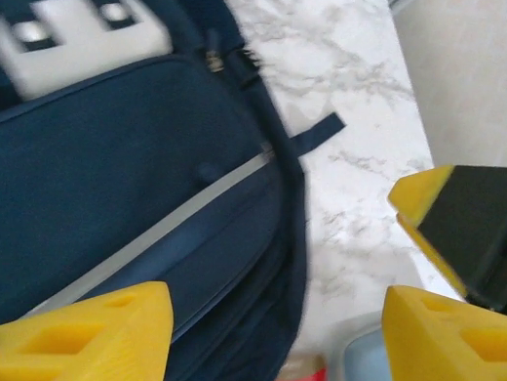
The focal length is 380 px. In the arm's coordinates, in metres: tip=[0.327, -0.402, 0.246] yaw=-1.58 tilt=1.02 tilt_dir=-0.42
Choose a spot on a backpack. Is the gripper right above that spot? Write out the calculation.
Backpack: pixel (131, 154)
Going straight down, the gripper lands at: (128, 320)
Error right in the image ≈ -0.014 m
Error up in the image ≈ 0.100 m
Image right, in the arm's axes = (cos(yaw), sin(yaw)) = (cos(-1.58), sin(-1.58)) = (-0.009, -1.000)
Image up, in the arm's axes = (-sin(yaw), cos(yaw)) = (1.000, -0.009)
Move = error right × image right + error up × image up = -0.014 × (-0.009, -1.000) + 0.100 × (1.000, -0.009) = (0.100, 0.013) m
Goal = tip + move = (0.327, -0.402) + (0.100, 0.013) = (0.427, -0.389) m
Distance to move = √(0.100² + 0.013²) = 0.101 m
Lined up (within 0.02 m)? 0.101 ≥ 0.02, so no
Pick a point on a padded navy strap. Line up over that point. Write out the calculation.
Padded navy strap: pixel (308, 140)
Going straight down, the gripper lands at: (128, 320)
Error right in the image ≈ 0.184 m
Error up in the image ≈ 0.201 m
Image right, in the arm's axes = (cos(yaw), sin(yaw)) = (cos(-1.58), sin(-1.58)) = (-0.009, -1.000)
Image up, in the arm's axes = (-sin(yaw), cos(yaw)) = (1.000, -0.009)
Move = error right × image right + error up × image up = 0.184 × (-0.009, -1.000) + 0.201 × (1.000, -0.009) = (0.199, -0.186) m
Goal = tip + move = (0.327, -0.402) + (0.199, -0.186) = (0.526, -0.588) m
Distance to move = √(0.199² + (-0.186)²) = 0.272 m
Lined up before the move (within 0.02 m)? 0.272 ≥ 0.02, so no
